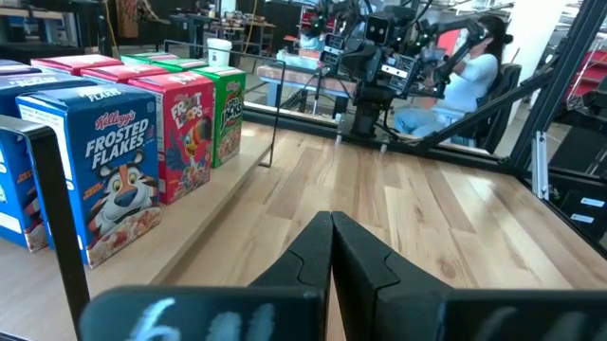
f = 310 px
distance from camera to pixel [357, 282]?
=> 0.073 m
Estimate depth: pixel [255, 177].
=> 0.502 m
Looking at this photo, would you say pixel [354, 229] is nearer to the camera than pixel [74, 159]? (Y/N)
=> Y
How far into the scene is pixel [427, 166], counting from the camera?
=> 0.681 m
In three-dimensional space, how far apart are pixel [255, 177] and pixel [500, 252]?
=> 0.373 m
